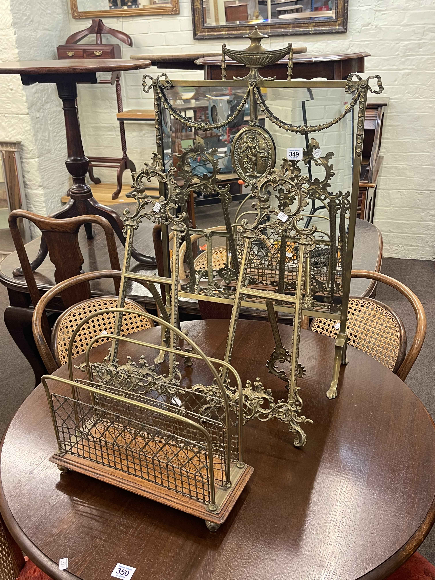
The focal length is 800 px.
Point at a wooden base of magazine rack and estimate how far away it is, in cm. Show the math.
Position in the image: (159, 491)
Edges: (50, 460), (234, 503)
Size in the image = sqrt((234 - 50)^2 + (503 - 460)^2) = 189 px
Actual size ≈ 37.5 cm
Depth = focal length * actual size / size in the image = 800 * 37.5 / 189 = 158.7 cm
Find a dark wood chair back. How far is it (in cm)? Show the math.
Position in the image: (62, 251)
Edges: (10, 224), (119, 281)
Size in the image = sqrt((119 - 10)^2 + (281 - 224)^2) = 123 px
Actual size ≈ 38.2 cm
Depth = focal length * actual size / size in the image = 800 * 38.2 / 123 = 248.5 cm
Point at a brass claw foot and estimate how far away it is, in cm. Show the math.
Position in the image: (337, 364)
Edges: (331, 398), (343, 334)
Size in the image = sqrt((343 - 331)^2 + (398 - 334)^2) = 65 px
Actual size ≈ 15.6 cm
Depth = focal length * actual size / size in the image = 800 * 15.6 / 65 = 192.0 cm
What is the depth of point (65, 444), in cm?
166.9
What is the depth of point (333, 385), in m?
1.886
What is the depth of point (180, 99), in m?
2.043
